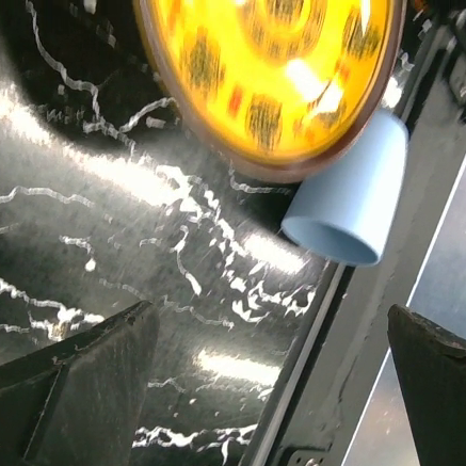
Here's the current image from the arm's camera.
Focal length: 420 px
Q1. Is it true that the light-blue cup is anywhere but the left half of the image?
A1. yes

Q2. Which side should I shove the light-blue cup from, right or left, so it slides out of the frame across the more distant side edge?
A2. right

